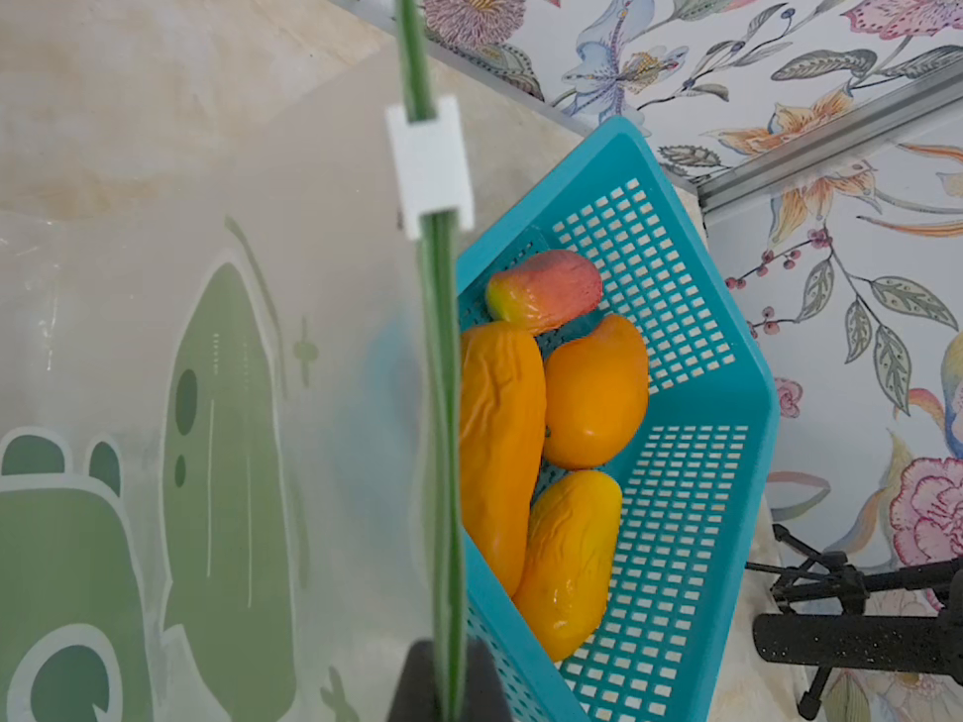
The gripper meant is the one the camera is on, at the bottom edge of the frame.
Looking at the gripper, is the basket at x=621, y=704 off to its left or its right?
Right
Would you say the mango at x=549, y=287 is left or right of the gripper?
Right
For alignment with the basket at x=621, y=704, how much vertical motion in the tool frame does the gripper need?
Down 27 cm
What is the depth gap between the gripper fingertips and the basket at x=621, y=704, along the approach direction only?
18 cm
